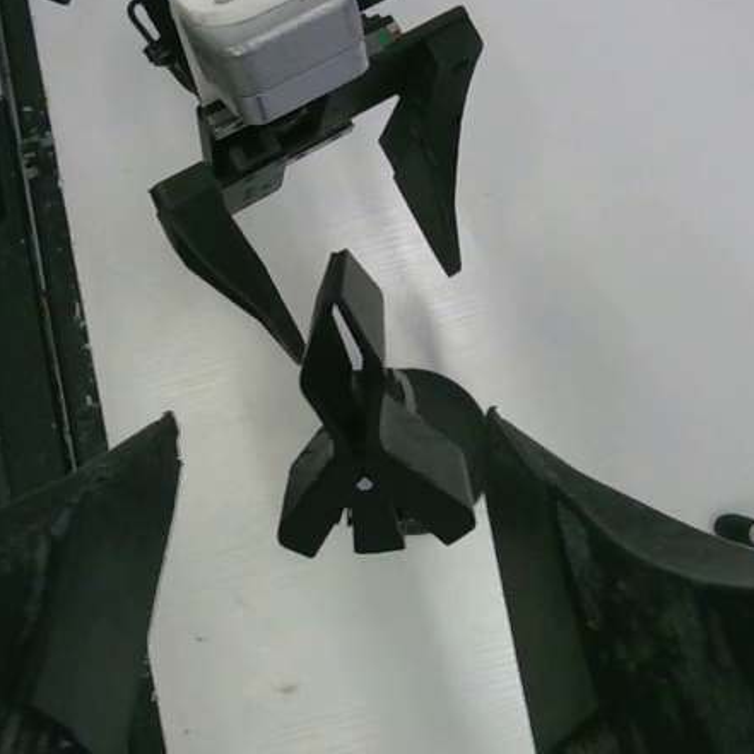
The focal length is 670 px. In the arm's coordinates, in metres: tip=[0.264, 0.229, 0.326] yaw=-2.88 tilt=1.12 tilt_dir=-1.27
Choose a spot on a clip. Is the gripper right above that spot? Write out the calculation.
Clip: at (378, 430)
Spot straight below the gripper: (333, 440)
Offset right in the picture: about 0.011 m
Offset up in the picture: about 0.002 m
Picture right, in the arm's axes = (cos(yaw), sin(yaw)) = (cos(-2.88), sin(-2.88)) = (-0.966, -0.259)
Picture up, in the arm's axes = (-sin(yaw), cos(yaw)) = (0.259, -0.966)
Move = offset right * picture right + offset up * picture up = 0.011 * (-0.966, -0.259) + 0.002 * (0.259, -0.966) = (-0.010, -0.005) m
Target = tip + move = (0.264, 0.229) + (-0.010, -0.005) = (0.254, 0.224) m
Length of the move = sqrt((-0.010)^2 + (-0.005)^2) = 0.011 m
Lined up (within 0.02 m)? 0.011 < 0.02, so yes
